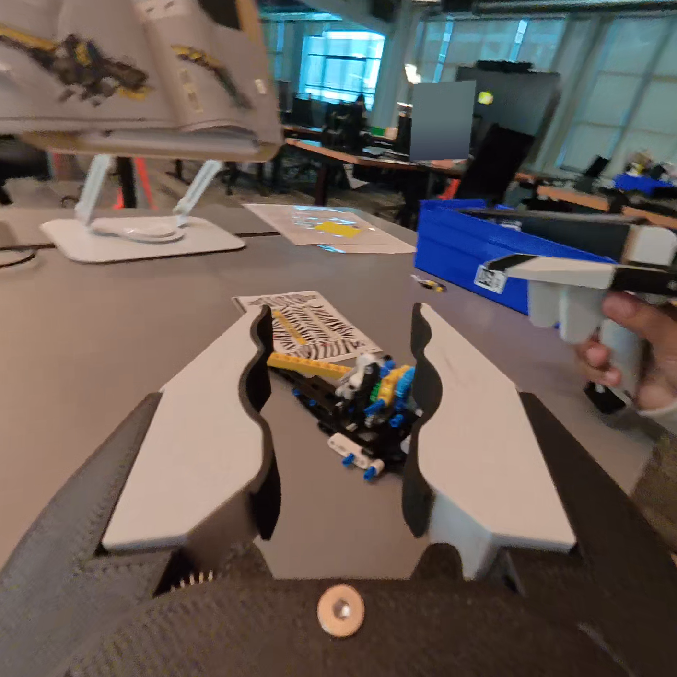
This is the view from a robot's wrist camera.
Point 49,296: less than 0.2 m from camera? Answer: no
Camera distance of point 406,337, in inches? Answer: around 16.3 in
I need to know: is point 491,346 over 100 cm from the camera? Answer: no
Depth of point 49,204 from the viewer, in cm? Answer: around 288.4 cm
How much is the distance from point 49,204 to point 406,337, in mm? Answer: around 3425 mm
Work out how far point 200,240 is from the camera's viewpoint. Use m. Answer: around 0.573 m
